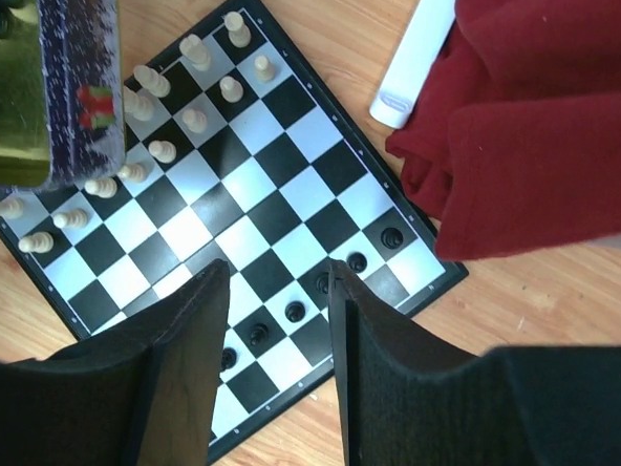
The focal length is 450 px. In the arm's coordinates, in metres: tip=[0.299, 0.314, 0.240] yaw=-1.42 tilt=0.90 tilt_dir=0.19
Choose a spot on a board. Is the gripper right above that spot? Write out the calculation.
Board: pixel (273, 197)
Where the gripper would land: (300, 244)
Error right in the image ≈ -0.022 m
Error up in the image ≈ 0.036 m
Image right, in the arm's axes = (cos(yaw), sin(yaw)) = (cos(-1.42), sin(-1.42)) = (0.150, -0.989)
Image up, in the arm's axes = (-sin(yaw), cos(yaw)) = (0.989, 0.150)
Move = error right × image right + error up × image up = -0.022 × (0.150, -0.989) + 0.036 × (0.989, 0.150) = (0.032, 0.027) m
New position = tip + move = (0.299, 0.314) + (0.032, 0.027) = (0.331, 0.341) m
Length of the move = √(0.032² + 0.027²) = 0.042 m
Lined up (within 0.02 m)? 0.042 ≥ 0.02, so no
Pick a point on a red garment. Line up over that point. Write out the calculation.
Red garment: pixel (570, 141)
Where the gripper would land: (300, 244)
Error right in the image ≈ 0.104 m
Error up in the image ≈ 0.046 m
Image right, in the arm's axes = (cos(yaw), sin(yaw)) = (cos(-1.42), sin(-1.42)) = (0.150, -0.989)
Image up, in the arm's axes = (-sin(yaw), cos(yaw)) = (0.989, 0.150)
Move = error right × image right + error up × image up = 0.104 × (0.150, -0.989) + 0.046 × (0.989, 0.150) = (0.061, -0.096) m
New position = tip + move = (0.299, 0.314) + (0.061, -0.096) = (0.360, 0.218) m
Length of the move = √(0.061² + (-0.096)²) = 0.114 m
Lined up to begin with (within 0.02 m)? 0.114 ≥ 0.02, so no
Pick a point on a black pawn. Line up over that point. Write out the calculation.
Black pawn: pixel (295, 311)
Where the gripper would land: (300, 244)
Error right in the image ≈ -0.004 m
Error up in the image ≈ -0.051 m
Image right, in the arm's axes = (cos(yaw), sin(yaw)) = (cos(-1.42), sin(-1.42)) = (0.150, -0.989)
Image up, in the arm's axes = (-sin(yaw), cos(yaw)) = (0.989, 0.150)
Move = error right × image right + error up × image up = -0.004 × (0.150, -0.989) + (-0.051) × (0.989, 0.150) = (-0.051, -0.004) m
New position = tip + move = (0.299, 0.314) + (-0.051, -0.004) = (0.248, 0.310) m
Length of the move = √((-0.051)² + (-0.004)²) = 0.051 m
Lined up to begin with (within 0.02 m)? 0.051 ≥ 0.02, so no
